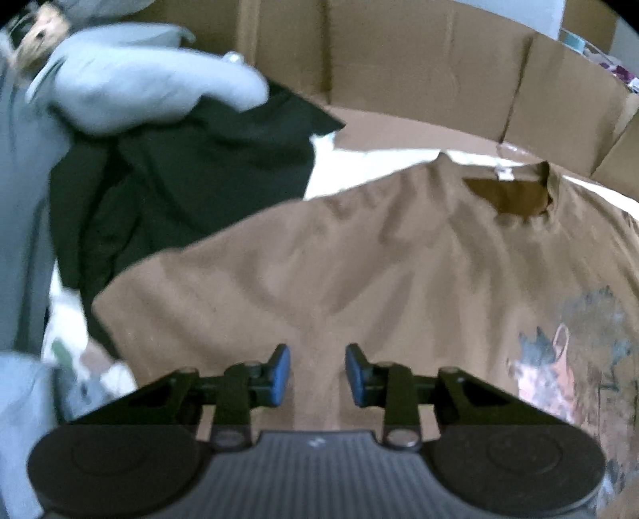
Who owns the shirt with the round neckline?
The photo can't tell us who owns that shirt.

How far are the black garment at pixel [180, 172] and the brown T-shirt at pixel [360, 260] from each other, in centimetres? Number only.
17.6

Given point [538, 302] and the spot at pixel [132, 76], return the one closer to the camera.
spot at pixel [132, 76]

What's the range from the camera to the brown T-shirt at pixel [360, 260], in centimetres? Number only.
26.1

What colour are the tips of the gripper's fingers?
Blue

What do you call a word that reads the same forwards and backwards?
A palindrome

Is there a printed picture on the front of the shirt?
Yes, there is a printed picture on its front.

